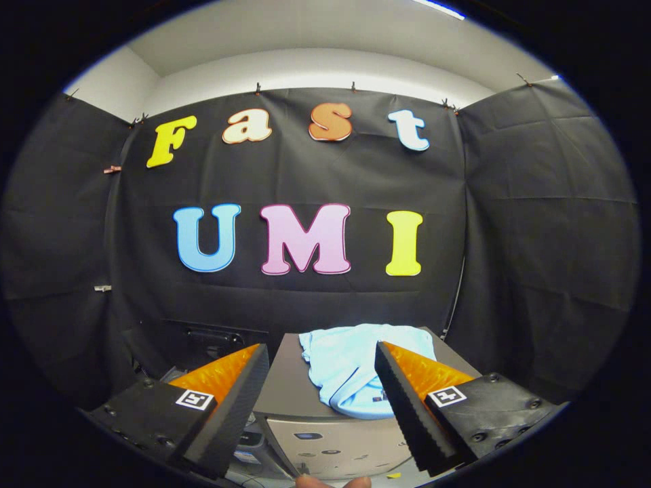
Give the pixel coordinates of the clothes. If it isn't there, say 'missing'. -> (347, 369)
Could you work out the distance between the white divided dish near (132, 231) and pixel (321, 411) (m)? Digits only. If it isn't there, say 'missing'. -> missing
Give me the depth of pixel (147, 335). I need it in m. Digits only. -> 0.765
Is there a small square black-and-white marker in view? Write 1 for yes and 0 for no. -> 1
